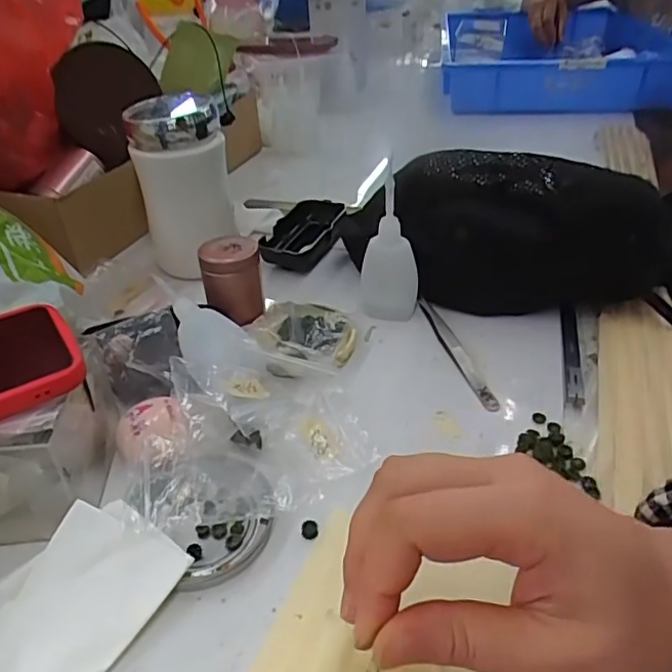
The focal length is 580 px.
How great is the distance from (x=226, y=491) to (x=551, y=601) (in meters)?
0.19

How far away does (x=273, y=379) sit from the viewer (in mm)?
384

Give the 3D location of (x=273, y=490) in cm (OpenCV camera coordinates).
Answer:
(-3.5, 8.5, 32.0)

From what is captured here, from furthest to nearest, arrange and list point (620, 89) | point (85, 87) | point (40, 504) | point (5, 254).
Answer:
point (620, 89), point (85, 87), point (5, 254), point (40, 504)

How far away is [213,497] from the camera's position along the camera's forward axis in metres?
0.32

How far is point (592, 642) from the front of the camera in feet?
0.57

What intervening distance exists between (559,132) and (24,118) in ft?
2.32

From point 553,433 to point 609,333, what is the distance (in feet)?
0.38

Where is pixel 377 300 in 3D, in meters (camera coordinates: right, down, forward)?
(0.033, -0.028, 0.458)

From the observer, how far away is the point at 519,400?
38.0cm

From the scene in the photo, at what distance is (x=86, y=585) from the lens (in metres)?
0.27

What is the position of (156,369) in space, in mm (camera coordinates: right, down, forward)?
(-119, 22, 385)

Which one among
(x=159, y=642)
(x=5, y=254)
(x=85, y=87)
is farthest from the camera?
(x=85, y=87)

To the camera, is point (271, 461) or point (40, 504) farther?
point (271, 461)

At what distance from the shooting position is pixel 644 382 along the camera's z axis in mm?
390

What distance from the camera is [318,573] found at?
0.29 metres

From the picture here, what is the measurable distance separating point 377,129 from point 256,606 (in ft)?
2.96

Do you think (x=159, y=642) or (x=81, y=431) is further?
(x=81, y=431)

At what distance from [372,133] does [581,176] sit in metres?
0.67

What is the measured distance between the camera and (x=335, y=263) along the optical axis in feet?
1.79

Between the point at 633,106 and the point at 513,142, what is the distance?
17.3 cm

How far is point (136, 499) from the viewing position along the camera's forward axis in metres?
0.29

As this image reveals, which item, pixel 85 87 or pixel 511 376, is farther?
pixel 85 87
